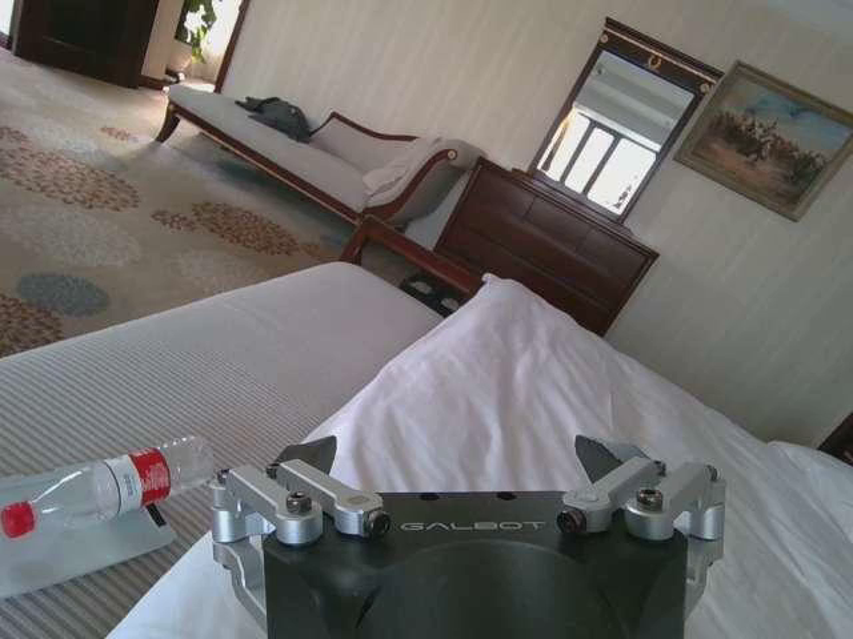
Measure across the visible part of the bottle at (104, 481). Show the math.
Physical size ≈ 6.2 cm
Endpoints: (99, 461), (113, 517)
Apparent size = sqrt((113 - 99)^2 + (517 - 461)^2) = 58 px
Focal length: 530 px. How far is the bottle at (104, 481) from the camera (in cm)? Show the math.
Distance = focal length * physical size / apparent size = 530 * 6.2 / 58 = 56.7 cm
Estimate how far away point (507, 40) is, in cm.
333.6
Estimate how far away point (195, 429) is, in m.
0.77
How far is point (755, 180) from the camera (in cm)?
312.2
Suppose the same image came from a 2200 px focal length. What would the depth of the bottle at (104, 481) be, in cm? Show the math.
Distance = focal length * physical size / apparent size = 2200 * 6.2 / 58 = 235.2 cm
